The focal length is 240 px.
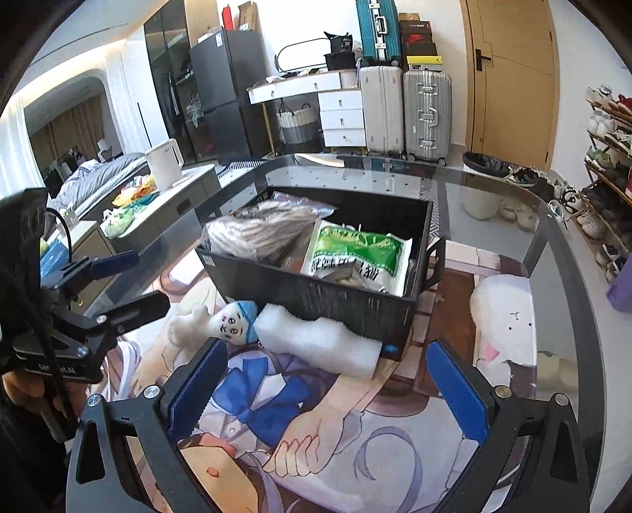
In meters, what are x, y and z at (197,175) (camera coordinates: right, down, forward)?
(-0.609, -0.457, 0.948)

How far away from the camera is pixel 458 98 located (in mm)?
1447

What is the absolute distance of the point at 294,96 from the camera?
186.0 centimetres

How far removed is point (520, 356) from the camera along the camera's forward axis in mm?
149

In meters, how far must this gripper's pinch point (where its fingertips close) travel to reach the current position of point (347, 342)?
0.027

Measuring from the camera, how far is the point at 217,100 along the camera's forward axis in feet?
5.473

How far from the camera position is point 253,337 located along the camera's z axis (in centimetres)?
18.9

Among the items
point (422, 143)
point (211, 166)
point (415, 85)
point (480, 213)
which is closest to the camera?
point (480, 213)

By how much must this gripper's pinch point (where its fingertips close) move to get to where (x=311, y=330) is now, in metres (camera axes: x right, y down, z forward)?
(-0.012, 0.002, 0.031)

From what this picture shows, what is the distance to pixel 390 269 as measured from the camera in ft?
0.534

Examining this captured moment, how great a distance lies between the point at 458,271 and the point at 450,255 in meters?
0.025

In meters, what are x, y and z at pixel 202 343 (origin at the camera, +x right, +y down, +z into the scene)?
(-0.108, 0.060, 0.182)

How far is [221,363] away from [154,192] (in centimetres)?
123.4

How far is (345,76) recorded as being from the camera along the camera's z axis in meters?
1.342

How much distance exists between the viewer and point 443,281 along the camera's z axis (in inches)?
8.74

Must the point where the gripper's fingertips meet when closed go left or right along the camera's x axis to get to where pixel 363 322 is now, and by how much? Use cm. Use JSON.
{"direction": "right", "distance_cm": 2.1}

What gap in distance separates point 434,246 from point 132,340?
328 millimetres

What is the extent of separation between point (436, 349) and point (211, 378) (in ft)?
0.325

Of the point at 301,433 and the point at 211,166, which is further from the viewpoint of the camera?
the point at 211,166

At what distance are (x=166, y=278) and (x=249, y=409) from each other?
222mm

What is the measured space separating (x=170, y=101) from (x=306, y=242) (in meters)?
3.089

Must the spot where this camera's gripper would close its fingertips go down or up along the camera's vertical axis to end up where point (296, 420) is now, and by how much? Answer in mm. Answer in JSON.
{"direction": "down", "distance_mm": 67}

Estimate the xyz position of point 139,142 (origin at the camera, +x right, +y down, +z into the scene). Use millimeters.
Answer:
(-2634, -1826, 2235)

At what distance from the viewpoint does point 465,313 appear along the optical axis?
19.1 cm

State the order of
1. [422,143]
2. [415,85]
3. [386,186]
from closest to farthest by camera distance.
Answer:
[386,186], [415,85], [422,143]
